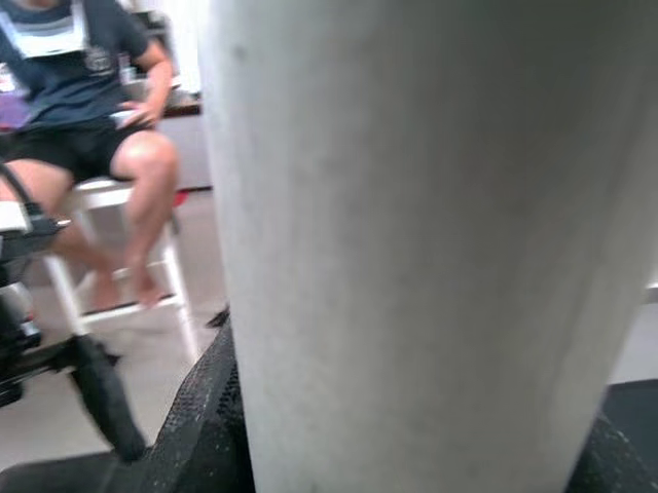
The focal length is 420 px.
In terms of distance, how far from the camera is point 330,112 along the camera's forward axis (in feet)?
0.132

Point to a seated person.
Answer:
(81, 113)

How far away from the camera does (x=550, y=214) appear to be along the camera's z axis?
0.137ft

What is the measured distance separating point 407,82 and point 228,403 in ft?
0.170

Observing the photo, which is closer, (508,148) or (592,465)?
(508,148)

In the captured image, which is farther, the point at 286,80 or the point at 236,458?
the point at 236,458

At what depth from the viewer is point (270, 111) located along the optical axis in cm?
4.3

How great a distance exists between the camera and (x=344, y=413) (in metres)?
0.054

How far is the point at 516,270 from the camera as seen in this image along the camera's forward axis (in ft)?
0.143

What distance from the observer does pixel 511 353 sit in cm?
4.8

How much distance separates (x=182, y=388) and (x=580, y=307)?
5.7 centimetres

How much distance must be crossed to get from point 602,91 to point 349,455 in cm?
5.2

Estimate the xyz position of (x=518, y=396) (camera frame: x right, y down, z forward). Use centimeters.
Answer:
(2.4, 1.9, 5.2)

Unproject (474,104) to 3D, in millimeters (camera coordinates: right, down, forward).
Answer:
(13, -12, 38)

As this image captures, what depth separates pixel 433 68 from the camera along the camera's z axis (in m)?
0.037

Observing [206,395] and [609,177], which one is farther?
[206,395]

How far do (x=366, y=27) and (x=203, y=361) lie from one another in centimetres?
5.9

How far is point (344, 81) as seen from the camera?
0.039 meters
